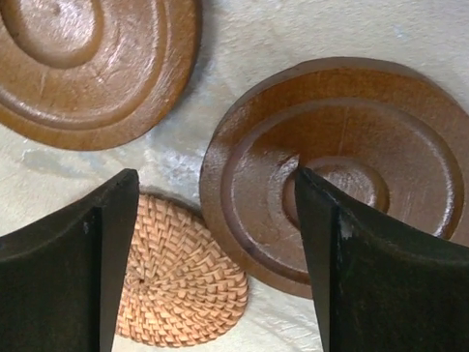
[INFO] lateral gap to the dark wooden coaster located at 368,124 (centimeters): right by 5.3
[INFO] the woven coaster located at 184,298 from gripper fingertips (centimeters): 8.6
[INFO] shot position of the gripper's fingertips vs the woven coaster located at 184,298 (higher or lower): higher
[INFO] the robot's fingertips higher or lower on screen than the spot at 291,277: higher
